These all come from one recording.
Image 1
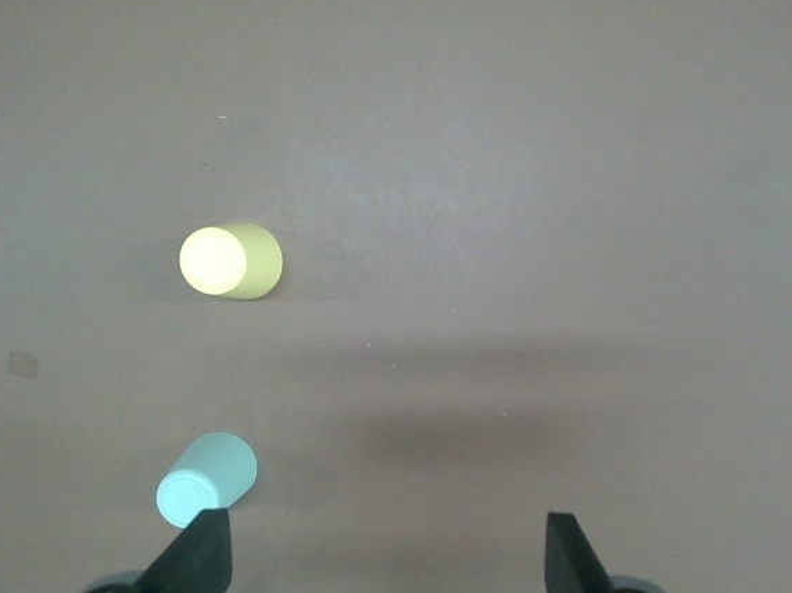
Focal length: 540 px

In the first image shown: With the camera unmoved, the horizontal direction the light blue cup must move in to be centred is right.
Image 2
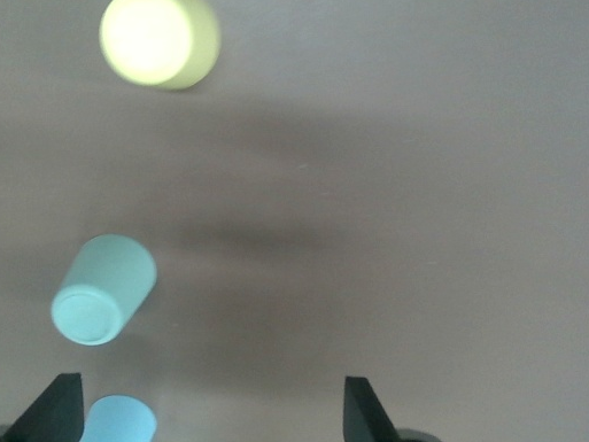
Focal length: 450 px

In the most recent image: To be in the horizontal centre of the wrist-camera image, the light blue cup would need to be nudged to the right.
